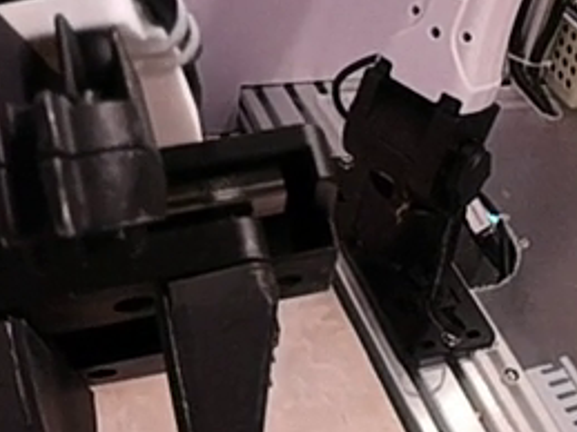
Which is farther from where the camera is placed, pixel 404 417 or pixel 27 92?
pixel 404 417

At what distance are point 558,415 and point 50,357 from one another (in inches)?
15.78

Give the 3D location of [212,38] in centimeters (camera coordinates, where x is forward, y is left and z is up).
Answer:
(65.3, 6.3, 15.0)

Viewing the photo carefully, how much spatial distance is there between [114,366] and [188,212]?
0.056m

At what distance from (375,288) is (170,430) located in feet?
0.570

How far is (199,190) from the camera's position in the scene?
0.481 feet

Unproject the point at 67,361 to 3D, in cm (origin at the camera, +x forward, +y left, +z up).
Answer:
(16.9, 4.9, -3.3)

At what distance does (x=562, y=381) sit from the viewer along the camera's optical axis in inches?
19.48

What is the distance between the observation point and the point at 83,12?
8.6cm

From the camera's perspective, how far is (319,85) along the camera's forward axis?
0.724 m

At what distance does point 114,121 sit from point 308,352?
16.74 inches

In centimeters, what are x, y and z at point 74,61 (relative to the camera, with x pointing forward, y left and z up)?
(8.2, 2.3, 1.7)

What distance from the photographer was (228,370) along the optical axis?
136 millimetres

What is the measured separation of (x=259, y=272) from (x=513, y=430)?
37.3 cm

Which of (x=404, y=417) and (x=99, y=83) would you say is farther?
(x=404, y=417)

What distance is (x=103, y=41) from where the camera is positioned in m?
0.084

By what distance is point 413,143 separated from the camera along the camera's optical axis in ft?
1.519

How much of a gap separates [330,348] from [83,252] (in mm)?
367

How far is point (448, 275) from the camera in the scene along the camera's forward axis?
0.539 metres

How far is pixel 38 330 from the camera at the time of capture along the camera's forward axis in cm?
14.8
